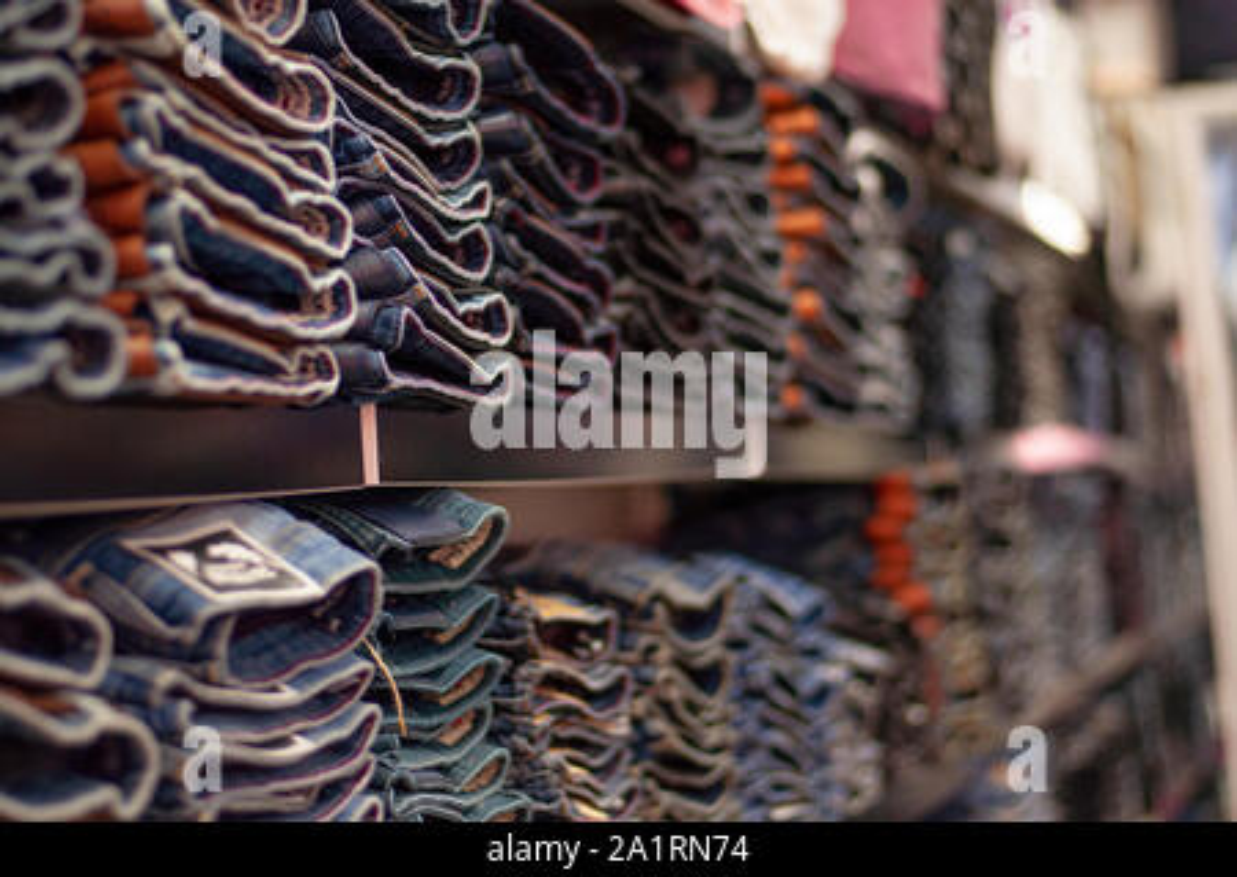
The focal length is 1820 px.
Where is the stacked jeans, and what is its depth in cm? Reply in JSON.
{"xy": [235, 655], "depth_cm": 122.5}
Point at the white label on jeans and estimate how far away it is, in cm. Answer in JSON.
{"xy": [224, 562], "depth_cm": 121.7}
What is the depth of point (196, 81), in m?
1.196
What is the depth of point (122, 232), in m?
1.140
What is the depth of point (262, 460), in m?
1.262
